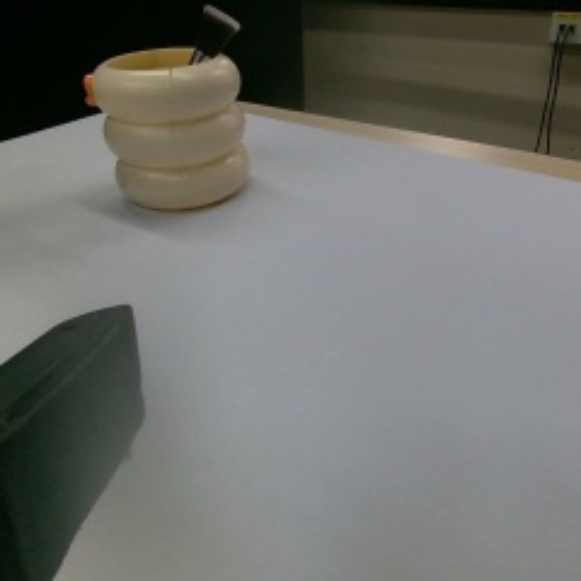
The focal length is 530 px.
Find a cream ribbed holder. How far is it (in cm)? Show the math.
Location: (165, 100)
Edge pixels: (104, 136), (244, 120)
Span in the image = sqrt((244 - 104)**2 + (136 - 120)**2) = 141 px
Real span ~ 9.8 cm
Distance = focal length * real span / span in the image = 530 * 9.8 / 141 = 36.8 cm
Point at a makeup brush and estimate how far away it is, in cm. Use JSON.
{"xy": [219, 27], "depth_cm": 36.8}
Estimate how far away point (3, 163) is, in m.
0.492
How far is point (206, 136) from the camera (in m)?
0.365
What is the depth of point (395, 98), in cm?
160.0
